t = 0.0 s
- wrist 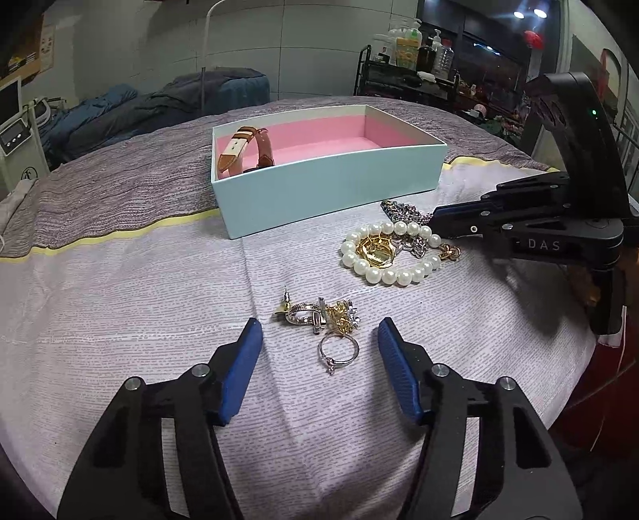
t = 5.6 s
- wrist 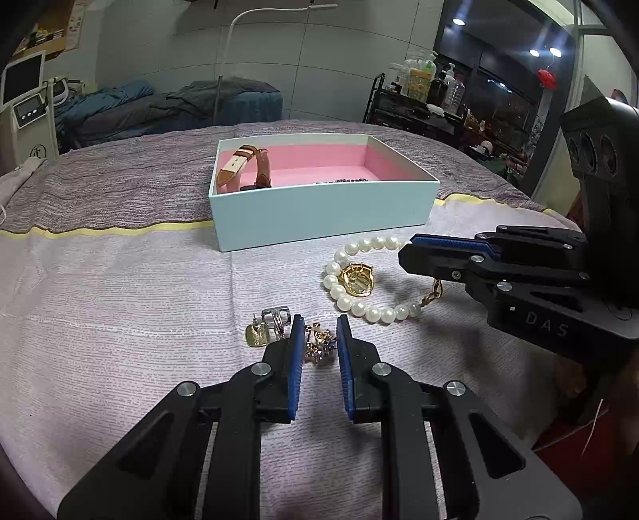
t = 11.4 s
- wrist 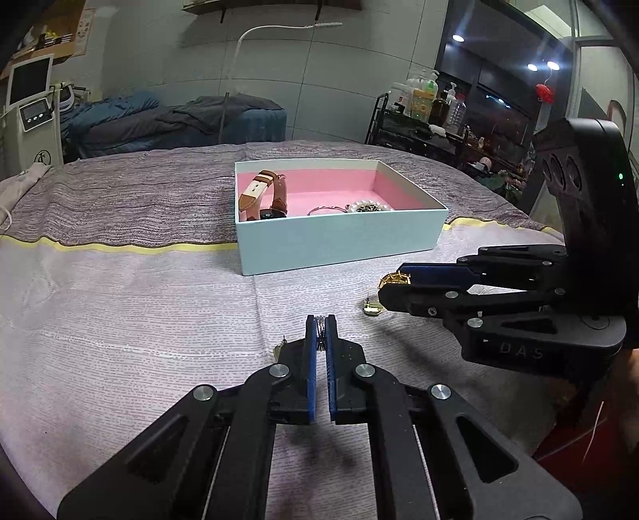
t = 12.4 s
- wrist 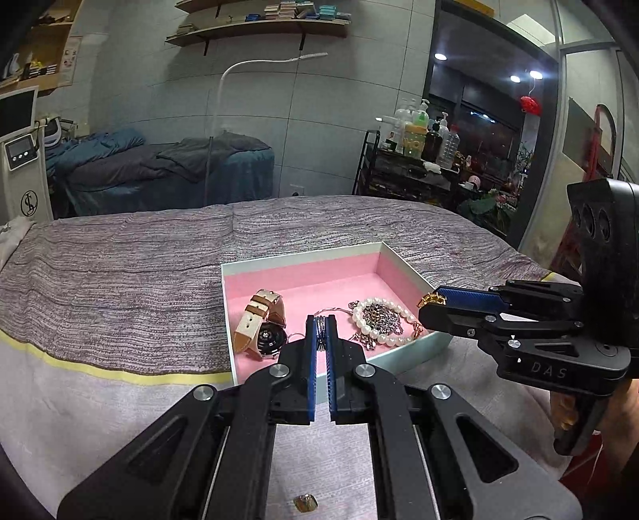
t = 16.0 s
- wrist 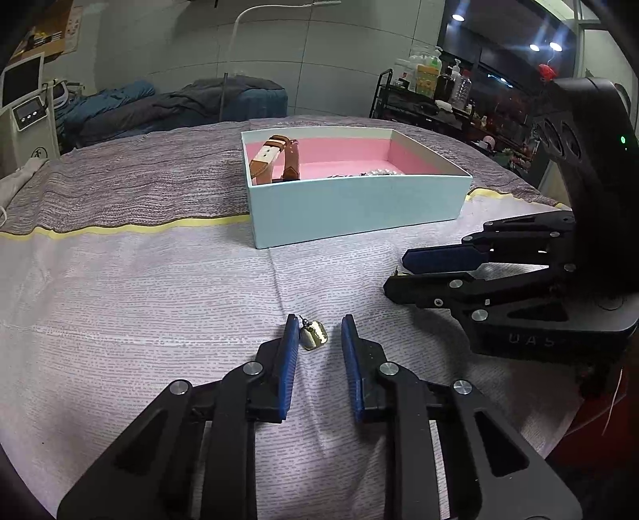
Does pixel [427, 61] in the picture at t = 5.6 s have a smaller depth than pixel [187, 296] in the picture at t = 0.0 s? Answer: no
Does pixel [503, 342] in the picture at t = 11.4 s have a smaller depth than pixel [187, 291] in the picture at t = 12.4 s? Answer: yes
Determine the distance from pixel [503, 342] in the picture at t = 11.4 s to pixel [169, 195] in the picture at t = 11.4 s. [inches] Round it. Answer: 14 inches
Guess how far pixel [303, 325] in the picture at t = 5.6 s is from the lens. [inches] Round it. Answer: 5 inches
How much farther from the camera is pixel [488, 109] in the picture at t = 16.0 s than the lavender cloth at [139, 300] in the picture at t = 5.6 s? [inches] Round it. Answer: 114 inches
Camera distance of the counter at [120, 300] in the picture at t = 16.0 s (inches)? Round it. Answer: 4 inches
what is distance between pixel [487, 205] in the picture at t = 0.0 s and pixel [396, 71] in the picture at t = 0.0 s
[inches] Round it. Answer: 32 inches
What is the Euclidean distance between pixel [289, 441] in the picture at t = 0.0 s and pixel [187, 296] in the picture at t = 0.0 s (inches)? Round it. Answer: 4 inches
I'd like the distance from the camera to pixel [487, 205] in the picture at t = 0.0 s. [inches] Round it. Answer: 6 inches
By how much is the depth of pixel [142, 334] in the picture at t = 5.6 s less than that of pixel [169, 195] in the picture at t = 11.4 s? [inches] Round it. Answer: 7 inches
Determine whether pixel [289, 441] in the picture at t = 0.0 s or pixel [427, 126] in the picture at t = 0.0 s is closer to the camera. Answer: pixel [289, 441] in the picture at t = 0.0 s
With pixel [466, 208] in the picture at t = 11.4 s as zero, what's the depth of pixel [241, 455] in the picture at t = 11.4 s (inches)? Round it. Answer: -14 inches
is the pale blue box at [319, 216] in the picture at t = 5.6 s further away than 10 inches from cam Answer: no
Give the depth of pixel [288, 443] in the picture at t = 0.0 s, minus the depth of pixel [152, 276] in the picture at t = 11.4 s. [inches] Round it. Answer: -3 inches
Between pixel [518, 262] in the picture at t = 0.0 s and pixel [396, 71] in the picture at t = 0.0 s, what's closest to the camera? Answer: pixel [518, 262] in the picture at t = 0.0 s
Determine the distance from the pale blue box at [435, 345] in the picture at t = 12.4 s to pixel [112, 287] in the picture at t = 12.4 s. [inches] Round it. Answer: 15 inches
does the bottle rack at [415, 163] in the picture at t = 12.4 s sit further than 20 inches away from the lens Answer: yes
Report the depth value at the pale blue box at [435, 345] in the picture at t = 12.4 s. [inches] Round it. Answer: 8 inches
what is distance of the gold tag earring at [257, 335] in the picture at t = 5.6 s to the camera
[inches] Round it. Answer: 5 inches
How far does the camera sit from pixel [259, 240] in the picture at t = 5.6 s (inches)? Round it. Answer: 7 inches
